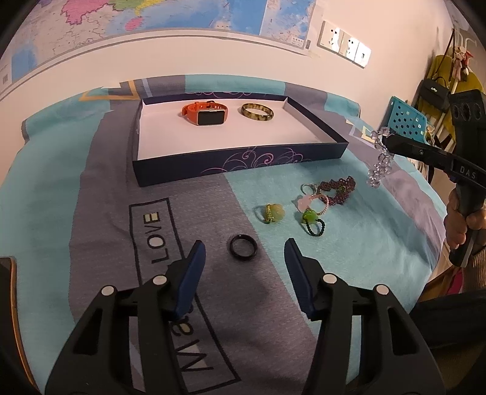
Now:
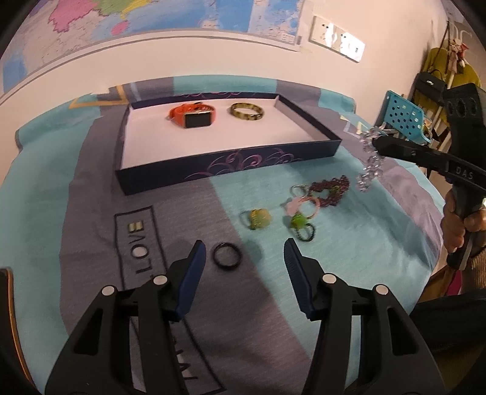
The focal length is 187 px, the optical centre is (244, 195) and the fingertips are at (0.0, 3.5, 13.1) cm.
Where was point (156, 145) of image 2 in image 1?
[170, 139]
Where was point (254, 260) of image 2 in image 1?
[269, 252]
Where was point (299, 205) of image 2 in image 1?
[309, 202]
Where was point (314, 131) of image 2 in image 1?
[321, 133]
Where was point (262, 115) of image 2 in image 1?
[272, 115]
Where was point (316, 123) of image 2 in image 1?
[323, 126]
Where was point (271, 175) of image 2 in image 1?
[282, 174]
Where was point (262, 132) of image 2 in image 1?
[272, 132]
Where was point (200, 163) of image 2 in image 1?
[216, 158]
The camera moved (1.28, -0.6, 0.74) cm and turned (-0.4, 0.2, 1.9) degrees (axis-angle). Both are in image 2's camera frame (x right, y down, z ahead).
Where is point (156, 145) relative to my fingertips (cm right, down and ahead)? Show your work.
In image 1: (170, 139)
Lens distortion: too large to triangulate
Estimated depth ≈ 21.3 cm
Right of the camera ≈ -11.2 cm
Down from the camera ≈ -6.4 cm
Offset = (right, down, depth) − fingertips = (-11.2, -6.4, 21.3) − (0.0, 3.5, 13.1) = (-11.2, -9.9, 8.2) cm
Would closing now pinch that exact spot? no
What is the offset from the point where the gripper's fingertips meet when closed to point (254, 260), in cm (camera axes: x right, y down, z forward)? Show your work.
In image 1: (269, 252)
Lens distortion: small
With the camera's turn undone = (269, 252) rotated by (0.4, -0.2, -1.9) degrees = (270, 250)
Parallax in x = 270 − 254 = 16 px
Pixels from centre = 270 − 244 = 26 px
Depth = (focal length × move right − pixels from centre × move ahead) ÷ parallax = (187 × 1.28 − 26 × 0.74) ÷ 16 = (239.36 − 19.24) ÷ 16 = 220.12 ÷ 16 = 13.8 cm
Right of the camera ≈ 0.8 cm
Down from the camera ≈ 5.0 cm
Offset = (right, down, depth) − fingertips = (0.8, 5.0, 13.8) − (0.0, 3.5, 13.1) = (0.8, 1.5, 0.7) cm
Would closing now pinch that exact spot? maybe
